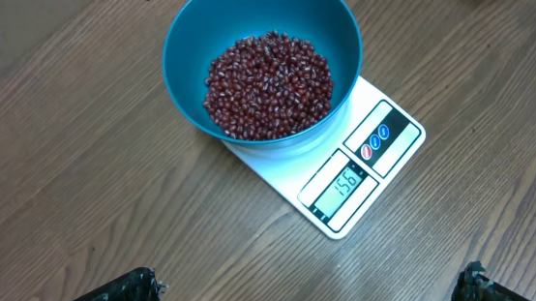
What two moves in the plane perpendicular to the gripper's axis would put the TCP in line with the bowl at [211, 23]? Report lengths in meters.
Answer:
The alignment correction needed for the bowl at [211, 23] in gripper coordinates is 0.095 meters left and 0.071 meters up.
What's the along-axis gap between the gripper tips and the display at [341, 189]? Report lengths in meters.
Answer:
0.205 meters or so.
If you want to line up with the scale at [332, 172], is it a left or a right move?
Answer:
Right.
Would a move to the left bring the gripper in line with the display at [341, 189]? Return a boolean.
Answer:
false
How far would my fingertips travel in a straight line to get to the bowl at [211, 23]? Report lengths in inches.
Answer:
I'd put it at 11.3 inches.
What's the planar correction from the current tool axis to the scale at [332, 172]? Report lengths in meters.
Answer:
It's 0.022 meters right and 0.065 meters down in the gripper's frame.
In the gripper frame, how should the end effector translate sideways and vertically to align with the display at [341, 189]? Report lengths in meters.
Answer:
Go 0.031 meters right and 0.078 meters down.
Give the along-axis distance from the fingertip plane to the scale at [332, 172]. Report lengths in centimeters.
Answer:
Around 21.4 centimeters forward.
